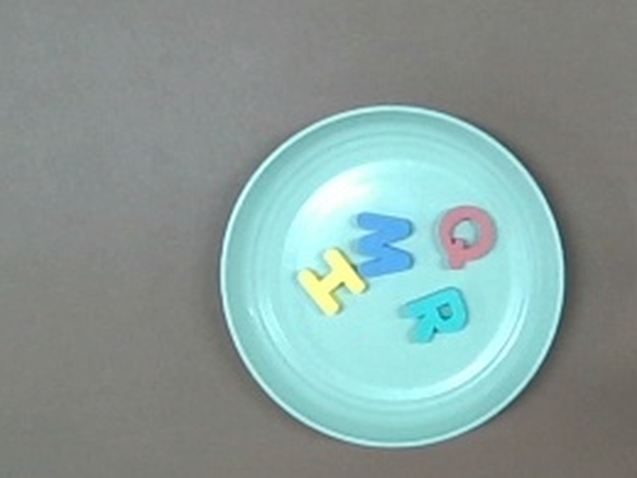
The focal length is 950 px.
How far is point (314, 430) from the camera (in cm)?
58.8
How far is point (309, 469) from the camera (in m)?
0.591
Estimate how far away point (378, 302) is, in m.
0.572
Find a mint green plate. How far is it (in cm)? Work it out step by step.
Location: (425, 354)
Opposite edges: (221, 275), (562, 275)
Size in pixels = 562 - 221 = 341 px
Actual size ≈ 19.9 cm
Depth = focal length * actual size / size in pixels = 950 * 19.9 / 341 = 55.4 cm
